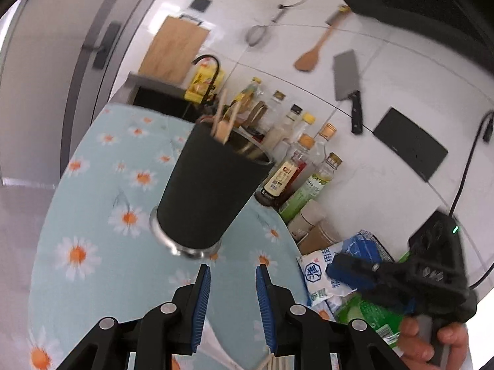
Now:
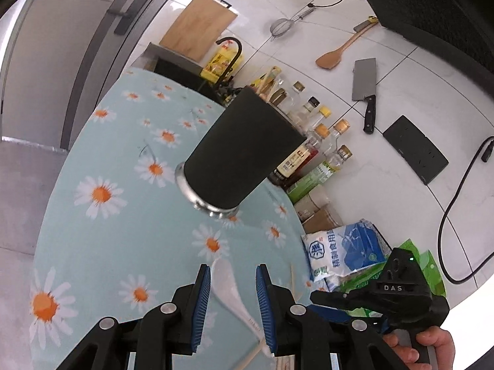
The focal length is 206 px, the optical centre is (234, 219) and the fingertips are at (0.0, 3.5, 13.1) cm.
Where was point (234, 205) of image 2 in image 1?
[213, 242]
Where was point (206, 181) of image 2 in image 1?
[180, 223]
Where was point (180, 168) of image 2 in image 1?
[154, 212]
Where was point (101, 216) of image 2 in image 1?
[79, 277]
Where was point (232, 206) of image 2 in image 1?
[212, 243]
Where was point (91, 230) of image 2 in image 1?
[71, 291]
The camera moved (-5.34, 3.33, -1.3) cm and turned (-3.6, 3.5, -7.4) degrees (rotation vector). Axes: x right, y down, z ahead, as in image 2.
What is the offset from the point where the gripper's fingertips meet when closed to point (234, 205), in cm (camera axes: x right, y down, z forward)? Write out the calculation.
In image 1: (213, 242)
Lens distortion: small
Without the rotation = (213, 242) rotated by (3.6, -3.5, 7.4) degrees = (198, 225)
Disparity in x = 198 - 234 = -36 px
Pixels from centre = 198 - 234 = -36 px
Depth = (focal length * move right - pixels from centre * move ahead) / disparity = (206 * (-5.34) - (-36) * (-1.3)) / (-36) = (-1100.04 - 46.8) / (-36) = -1146.84 / (-36) = 31.9 cm
Right of the camera = (x - centre x) * depth / focal length = (234 - 234) * 31.9 / 206 = 0.0 cm
Down from the camera = (y - centre y) * depth / focal length = (205 - 219) * 31.9 / 206 = -2.2 cm
From the fingertips = (right, down, depth) - fingertips = (0.0, -2.2, 31.9) - (0.0, 3.5, 13.1) = (0.0, -5.7, 18.8) cm
Between the fingers? no
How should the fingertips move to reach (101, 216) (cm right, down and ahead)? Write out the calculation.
In image 1: (79, 277)
Lens distortion: too large to triangulate
Depth by eye: about 17.9 cm
Right of the camera: about -13.7 cm
Down from the camera: about -0.4 cm
From the fingertips = (right, down, depth) - fingertips = (-13.7, -0.4, 17.9) - (0.0, 3.5, 13.1) = (-13.7, -3.9, 4.8) cm
Between the fingers? no
